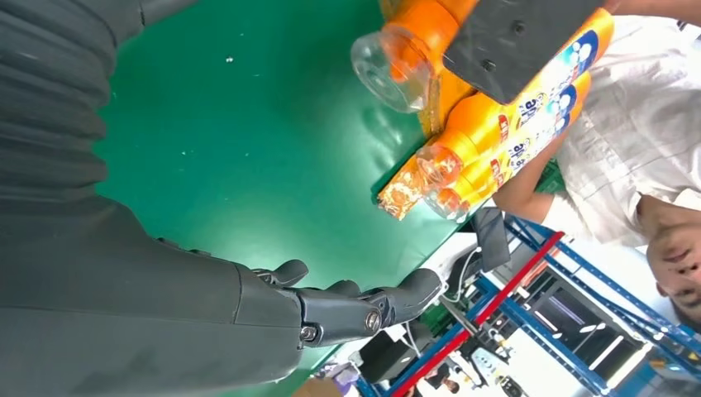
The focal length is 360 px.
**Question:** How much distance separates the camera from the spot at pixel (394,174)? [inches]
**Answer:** 20.6 in.

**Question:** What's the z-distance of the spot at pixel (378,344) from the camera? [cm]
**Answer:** 100.4 cm.

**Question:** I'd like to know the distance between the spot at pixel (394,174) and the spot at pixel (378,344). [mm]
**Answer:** 652 mm.

